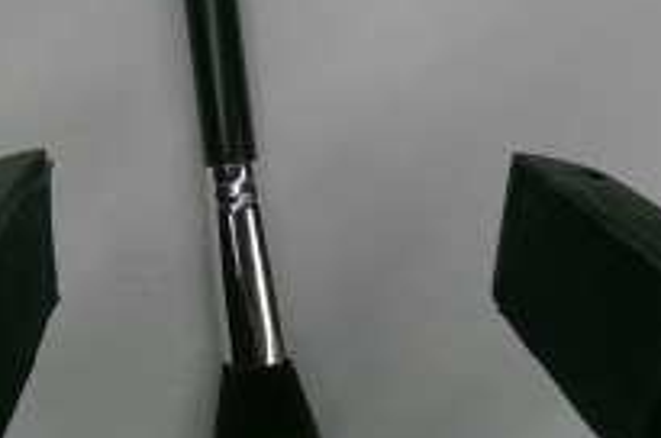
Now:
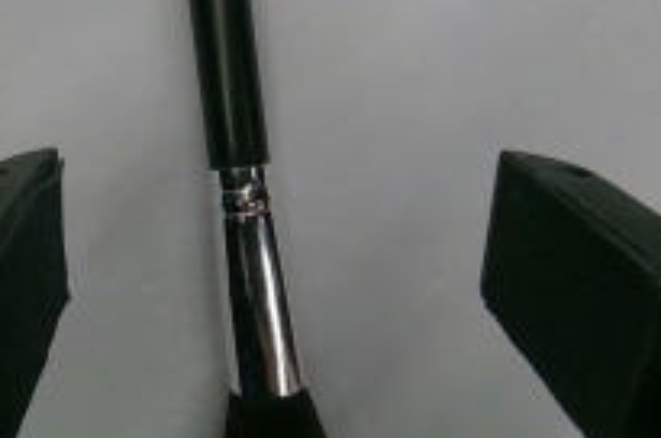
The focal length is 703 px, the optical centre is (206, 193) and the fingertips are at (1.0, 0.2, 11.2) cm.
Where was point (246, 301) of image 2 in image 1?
[237, 281]
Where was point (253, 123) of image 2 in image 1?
[242, 125]
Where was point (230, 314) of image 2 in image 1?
[223, 294]
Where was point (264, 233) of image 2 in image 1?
[252, 221]
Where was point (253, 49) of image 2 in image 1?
[242, 61]
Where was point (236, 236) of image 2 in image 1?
[229, 224]
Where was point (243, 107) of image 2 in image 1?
[234, 112]
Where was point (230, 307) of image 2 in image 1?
[223, 288]
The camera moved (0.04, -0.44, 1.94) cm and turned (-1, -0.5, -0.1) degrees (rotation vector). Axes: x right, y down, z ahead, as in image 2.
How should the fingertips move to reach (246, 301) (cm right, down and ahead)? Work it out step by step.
Same point in image 1: (237, 281)
Lens distortion: small
Corrected for the turn = (237, 281) rotated by (1, 0.5, 0.1) degrees = (243, 269)
Shift in y = 269 - 301 = -32 px
Pixels from centre = 269 - 193 = 76 px
Depth = (focal length · move down - pixels from centre · move ahead) / shift = (703 · (-0.44) - 76 · 1.94) / (-32) = (-309.32 - 147.44) / (-32) = -456.76 / (-32) = 14.3 cm
Right of the camera = (x - centre x) · depth / focal length = (246 - 206) · 14.3 / 703 = 0.8 cm
Down from the camera = (y - centre y) · depth / focal length = (301 - 193) · 14.3 / 703 = 2.2 cm
From the fingertips = (right, down, depth) - fingertips = (0.8, 2.2, 14.3) - (1.0, 0.2, 11.2) = (-0.2, 2.0, 3.1) cm
If I closed now, would that point be between the fingertips? no
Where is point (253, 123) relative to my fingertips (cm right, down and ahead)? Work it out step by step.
Same point in image 1: (242, 125)
Lens distortion: small, but the parallax is too slight for a reliable depth
Estimated depth ≈ 13.7 cm
Right of the camera = (x - centre x) · depth / focal length = (253 - 206) · 13.7 / 703 = 0.9 cm
Down from the camera = (y - centre y) · depth / focal length = (123 - 193) · 13.7 / 703 = -1.4 cm
From the fingertips = (right, down, depth) - fingertips = (0.9, -1.4, 13.7) - (1.0, 0.2, 11.2) = (-0.1, -1.6, 2.5) cm
If I closed now, would that point be between the fingertips? no
